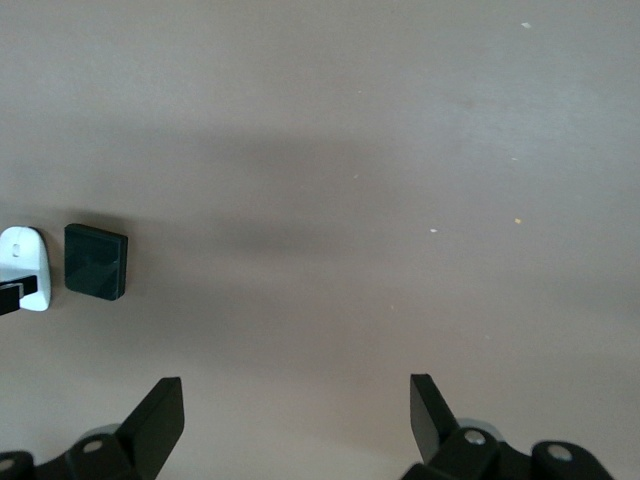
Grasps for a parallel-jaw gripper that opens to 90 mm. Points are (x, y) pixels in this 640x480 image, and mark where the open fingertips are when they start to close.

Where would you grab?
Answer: [[68, 219], [133, 244]]

